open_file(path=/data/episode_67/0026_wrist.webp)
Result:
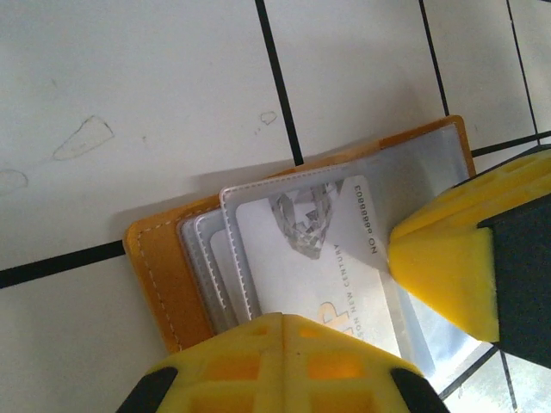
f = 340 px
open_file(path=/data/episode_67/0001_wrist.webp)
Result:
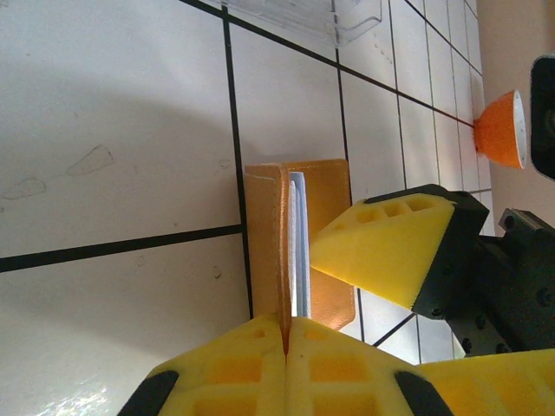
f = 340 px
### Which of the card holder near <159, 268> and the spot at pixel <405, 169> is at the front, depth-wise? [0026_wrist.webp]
the card holder near <159, 268>

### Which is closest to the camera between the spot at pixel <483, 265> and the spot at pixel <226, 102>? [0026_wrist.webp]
the spot at pixel <483, 265>

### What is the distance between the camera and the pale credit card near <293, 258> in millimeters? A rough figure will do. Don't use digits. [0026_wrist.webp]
one hundred three millimetres

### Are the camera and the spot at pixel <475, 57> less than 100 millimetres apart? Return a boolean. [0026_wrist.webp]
false

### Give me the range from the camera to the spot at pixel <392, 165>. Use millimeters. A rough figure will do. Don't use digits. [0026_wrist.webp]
one hundred thirty-four millimetres

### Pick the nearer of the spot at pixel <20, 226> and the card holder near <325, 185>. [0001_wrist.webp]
the spot at pixel <20, 226>

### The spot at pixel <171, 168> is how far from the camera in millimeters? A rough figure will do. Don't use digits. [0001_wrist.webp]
one hundred thirty-five millimetres

